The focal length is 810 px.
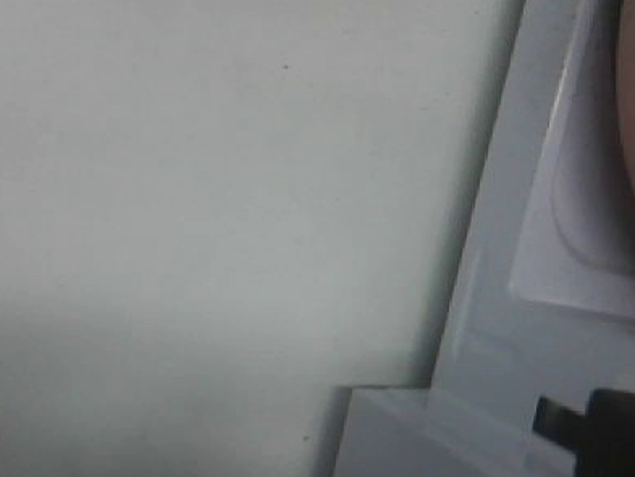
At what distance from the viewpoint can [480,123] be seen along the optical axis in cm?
32.4

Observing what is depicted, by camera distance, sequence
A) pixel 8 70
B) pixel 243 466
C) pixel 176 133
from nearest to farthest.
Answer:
1. pixel 8 70
2. pixel 176 133
3. pixel 243 466

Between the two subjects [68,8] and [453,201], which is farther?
[453,201]

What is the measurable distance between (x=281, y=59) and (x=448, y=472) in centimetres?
14.9

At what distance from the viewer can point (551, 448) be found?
8.47 inches

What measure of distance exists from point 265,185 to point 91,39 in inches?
3.01

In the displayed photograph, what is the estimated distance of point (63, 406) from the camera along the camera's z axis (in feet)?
0.866

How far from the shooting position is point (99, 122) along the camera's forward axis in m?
0.257

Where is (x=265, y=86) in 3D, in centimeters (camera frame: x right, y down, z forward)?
(-1.8, -5.3, 28.2)

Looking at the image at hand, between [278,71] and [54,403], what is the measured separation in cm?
13.6

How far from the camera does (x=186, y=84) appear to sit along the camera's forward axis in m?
0.269

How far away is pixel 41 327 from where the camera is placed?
25.7cm

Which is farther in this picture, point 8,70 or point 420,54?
point 420,54

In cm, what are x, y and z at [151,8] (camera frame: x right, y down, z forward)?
(-5.4, -7.4, 26.0)

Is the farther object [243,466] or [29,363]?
[243,466]

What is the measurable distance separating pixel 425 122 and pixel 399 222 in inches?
1.57

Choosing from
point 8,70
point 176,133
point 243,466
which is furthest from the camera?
point 243,466

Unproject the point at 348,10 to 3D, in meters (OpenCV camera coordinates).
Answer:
(0.011, -0.082, 0.293)

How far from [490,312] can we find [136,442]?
0.128 meters

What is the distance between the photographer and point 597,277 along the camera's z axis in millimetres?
282

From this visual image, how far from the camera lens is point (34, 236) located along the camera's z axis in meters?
0.252

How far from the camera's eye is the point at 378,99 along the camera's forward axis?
0.996 ft

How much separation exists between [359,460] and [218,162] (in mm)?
118
